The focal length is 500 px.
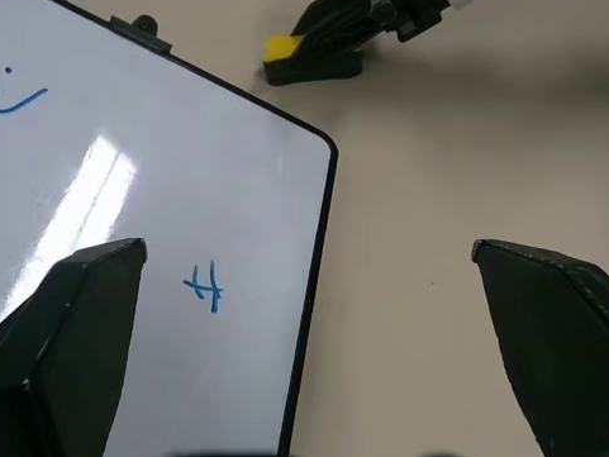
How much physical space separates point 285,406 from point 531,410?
0.405 ft

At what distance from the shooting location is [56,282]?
71 mm

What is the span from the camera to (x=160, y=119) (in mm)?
228

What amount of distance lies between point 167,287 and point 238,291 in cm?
3.0

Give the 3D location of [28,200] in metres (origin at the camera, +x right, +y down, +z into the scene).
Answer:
(-0.104, -0.010, 0.181)

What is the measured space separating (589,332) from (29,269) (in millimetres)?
168

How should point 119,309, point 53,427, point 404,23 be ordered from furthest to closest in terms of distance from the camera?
point 404,23 → point 119,309 → point 53,427

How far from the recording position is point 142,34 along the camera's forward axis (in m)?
0.24

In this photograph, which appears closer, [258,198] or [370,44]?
[258,198]

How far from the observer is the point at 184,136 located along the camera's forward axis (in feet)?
0.76

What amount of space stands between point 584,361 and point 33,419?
0.241 ft

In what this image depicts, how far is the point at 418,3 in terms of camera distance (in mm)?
292

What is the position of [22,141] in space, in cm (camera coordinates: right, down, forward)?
(-11.3, -3.5, 19.0)

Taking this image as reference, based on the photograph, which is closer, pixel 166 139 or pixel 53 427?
pixel 53 427

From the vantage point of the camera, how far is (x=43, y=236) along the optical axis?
0.18 metres

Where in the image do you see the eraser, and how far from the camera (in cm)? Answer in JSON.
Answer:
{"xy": [289, 44], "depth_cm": 34.0}

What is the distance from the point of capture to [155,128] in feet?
0.74

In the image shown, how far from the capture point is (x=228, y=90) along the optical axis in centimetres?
26.0
